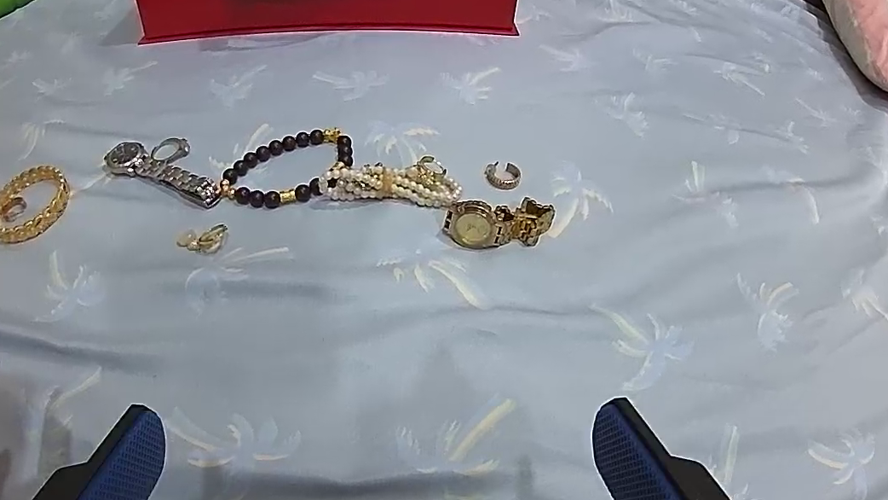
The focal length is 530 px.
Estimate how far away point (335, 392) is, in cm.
19.1
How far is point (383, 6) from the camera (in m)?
0.384
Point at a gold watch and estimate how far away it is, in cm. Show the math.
Location: (470, 223)
Endpoints: (443, 226), (552, 221)
Size in pixels = sqrt((552 - 443)^2 + (226 - 221)^2) = 109 px
Actual size ≈ 5.2 cm
Distance from the camera = focal length * actual size / size in pixels = 530 * 5.2 / 109 = 25.3 cm
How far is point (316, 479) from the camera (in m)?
0.168
